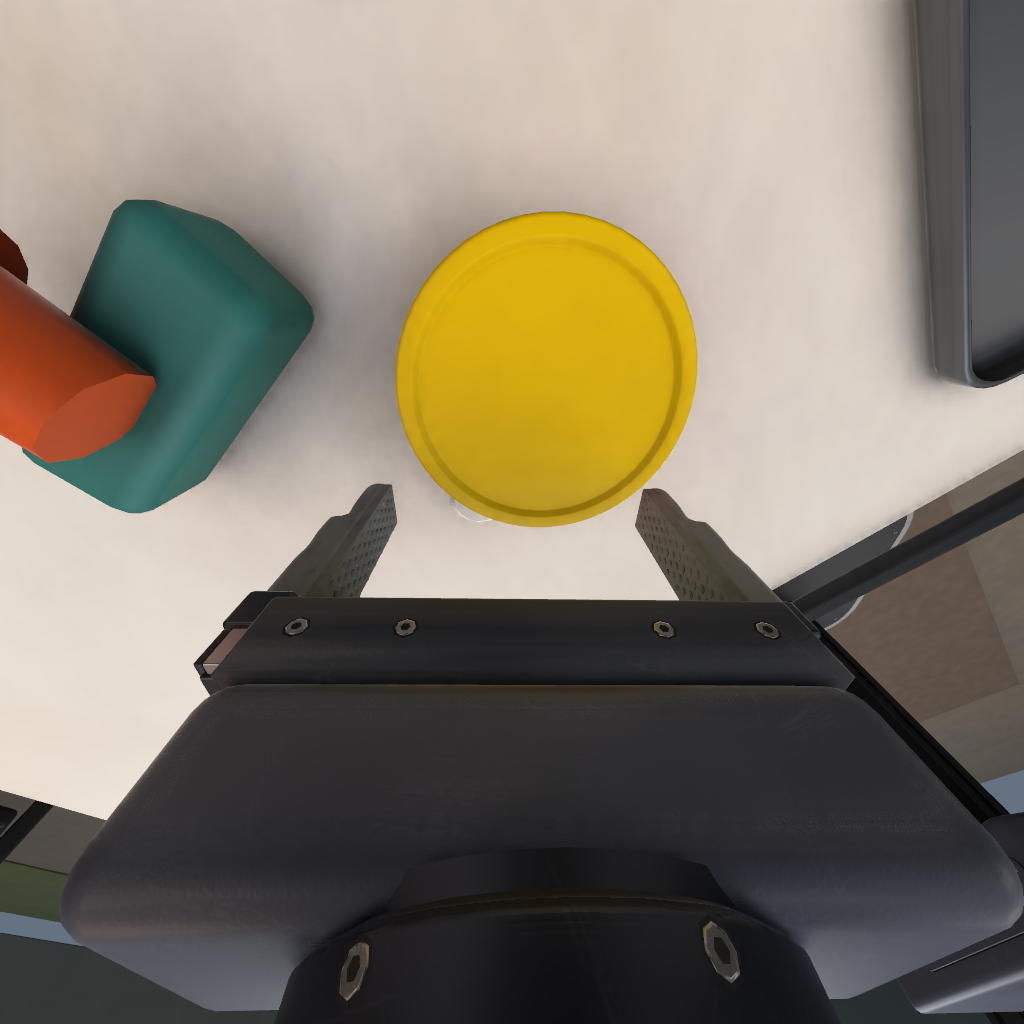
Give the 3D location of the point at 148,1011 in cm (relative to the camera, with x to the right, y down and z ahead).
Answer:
(-313.0, 430.1, 309.2)

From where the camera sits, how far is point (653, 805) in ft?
0.146

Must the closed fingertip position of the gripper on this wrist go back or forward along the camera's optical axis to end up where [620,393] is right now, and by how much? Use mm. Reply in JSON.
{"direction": "back", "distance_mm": 50}

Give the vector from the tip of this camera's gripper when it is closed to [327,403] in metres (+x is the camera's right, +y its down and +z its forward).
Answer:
(-0.088, -0.047, 0.003)

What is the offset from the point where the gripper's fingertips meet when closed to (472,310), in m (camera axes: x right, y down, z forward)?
(-0.014, -0.055, -0.061)

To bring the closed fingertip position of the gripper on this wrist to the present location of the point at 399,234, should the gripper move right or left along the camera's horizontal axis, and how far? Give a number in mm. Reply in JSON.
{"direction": "left", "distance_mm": 45}

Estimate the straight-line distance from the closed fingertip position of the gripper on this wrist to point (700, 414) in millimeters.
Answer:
98

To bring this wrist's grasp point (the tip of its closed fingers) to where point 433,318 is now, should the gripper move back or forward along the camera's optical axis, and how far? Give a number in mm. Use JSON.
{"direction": "back", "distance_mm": 61}

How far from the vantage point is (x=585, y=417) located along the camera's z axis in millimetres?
118

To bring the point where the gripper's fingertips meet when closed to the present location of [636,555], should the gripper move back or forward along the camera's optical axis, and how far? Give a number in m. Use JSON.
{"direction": "forward", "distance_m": 0.048}

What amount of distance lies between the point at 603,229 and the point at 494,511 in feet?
0.289

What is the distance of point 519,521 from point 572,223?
3.51 inches

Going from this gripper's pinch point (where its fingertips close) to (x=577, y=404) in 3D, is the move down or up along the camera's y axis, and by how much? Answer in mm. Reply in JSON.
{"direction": "up", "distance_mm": 32}

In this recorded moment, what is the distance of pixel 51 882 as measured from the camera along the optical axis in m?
2.354

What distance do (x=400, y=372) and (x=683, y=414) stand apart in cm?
9.0

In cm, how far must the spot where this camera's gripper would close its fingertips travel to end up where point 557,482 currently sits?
3.8

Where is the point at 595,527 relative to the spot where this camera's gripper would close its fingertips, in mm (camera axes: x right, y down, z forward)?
(44, 12, 38)

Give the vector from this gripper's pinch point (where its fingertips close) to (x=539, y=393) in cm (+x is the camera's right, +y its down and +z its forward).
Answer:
(0.6, -3.5, -5.0)

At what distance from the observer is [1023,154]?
0.126 meters

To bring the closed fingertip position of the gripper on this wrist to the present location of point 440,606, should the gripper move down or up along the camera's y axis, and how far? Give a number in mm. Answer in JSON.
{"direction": "down", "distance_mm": 23}
